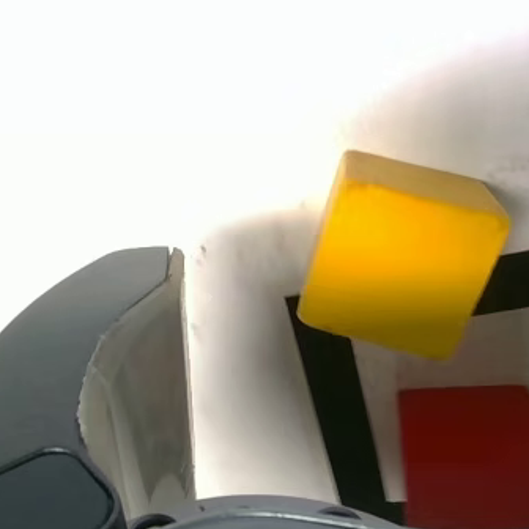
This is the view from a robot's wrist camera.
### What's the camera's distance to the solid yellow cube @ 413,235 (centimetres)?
Approximately 15 cm.

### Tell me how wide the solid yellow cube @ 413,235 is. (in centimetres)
Approximately 4 cm.

